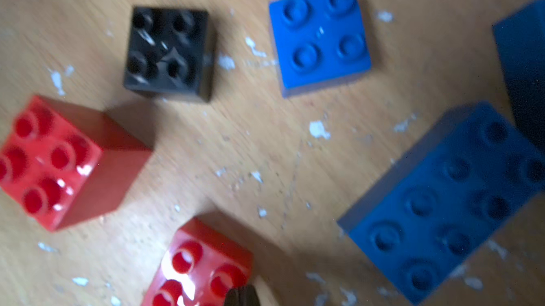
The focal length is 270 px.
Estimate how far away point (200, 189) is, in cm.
12.0
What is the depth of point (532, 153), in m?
0.087
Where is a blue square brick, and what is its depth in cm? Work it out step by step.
Position in the image: (318, 33)
Edge pixels: (276, 48), (364, 28)
Size in pixels = √((364 − 276)² + (48 − 28)²) = 90 px
Actual size ≈ 3.1 cm
Depth = focal length × actual size / size in pixels = 270 × 3.1 / 90 = 9.3 cm
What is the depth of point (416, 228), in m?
0.092
